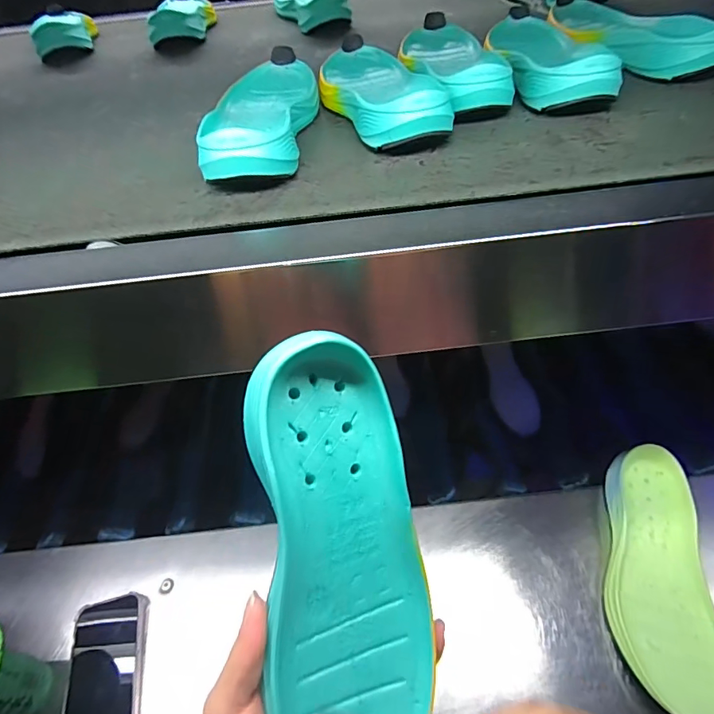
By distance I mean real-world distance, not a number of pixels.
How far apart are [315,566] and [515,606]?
0.392 meters

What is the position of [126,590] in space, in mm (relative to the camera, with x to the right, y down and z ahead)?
(-286, 290, 561)

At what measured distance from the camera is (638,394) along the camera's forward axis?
0.728 metres

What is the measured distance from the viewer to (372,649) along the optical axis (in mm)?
233

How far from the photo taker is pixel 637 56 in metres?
0.420

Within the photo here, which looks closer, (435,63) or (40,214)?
(40,214)

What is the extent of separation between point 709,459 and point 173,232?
74.7 centimetres

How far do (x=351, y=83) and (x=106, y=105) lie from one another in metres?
0.282

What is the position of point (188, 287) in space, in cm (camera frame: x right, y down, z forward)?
(-24.0, -9.8, 63.8)

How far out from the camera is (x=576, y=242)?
65.2 cm

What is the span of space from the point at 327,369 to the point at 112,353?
1.588 ft

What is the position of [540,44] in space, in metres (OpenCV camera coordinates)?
(0.199, -0.338, 0.480)

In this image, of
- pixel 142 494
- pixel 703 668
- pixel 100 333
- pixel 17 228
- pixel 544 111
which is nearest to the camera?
pixel 17 228

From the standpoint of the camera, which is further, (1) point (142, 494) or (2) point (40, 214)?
(1) point (142, 494)

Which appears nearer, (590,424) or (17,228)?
(17,228)

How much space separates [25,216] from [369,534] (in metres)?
0.354

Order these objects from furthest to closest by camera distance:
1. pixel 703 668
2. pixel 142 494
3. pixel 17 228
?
1. pixel 142 494
2. pixel 703 668
3. pixel 17 228

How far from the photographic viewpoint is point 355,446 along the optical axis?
0.242 metres

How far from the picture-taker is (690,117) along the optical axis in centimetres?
37.0

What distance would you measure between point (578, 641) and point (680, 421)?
0.397m

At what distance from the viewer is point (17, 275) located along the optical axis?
0.287 meters

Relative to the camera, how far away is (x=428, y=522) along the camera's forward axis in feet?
1.901

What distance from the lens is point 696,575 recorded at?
1.613 feet
